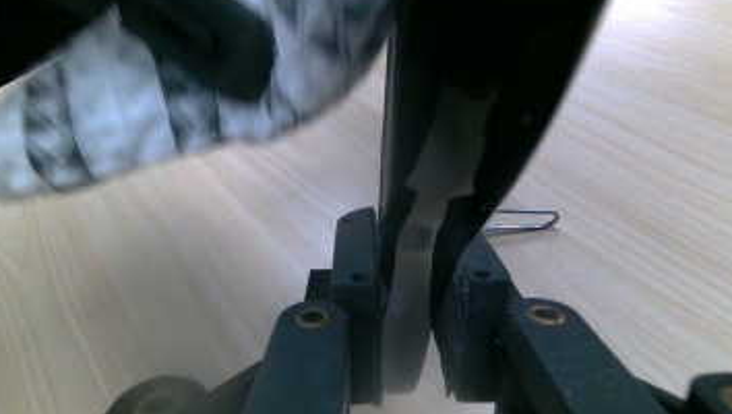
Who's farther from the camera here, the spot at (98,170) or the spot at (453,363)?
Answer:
the spot at (98,170)
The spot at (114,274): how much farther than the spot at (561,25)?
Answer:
20.2 centimeters
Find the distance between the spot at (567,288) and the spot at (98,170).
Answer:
18.3 centimeters
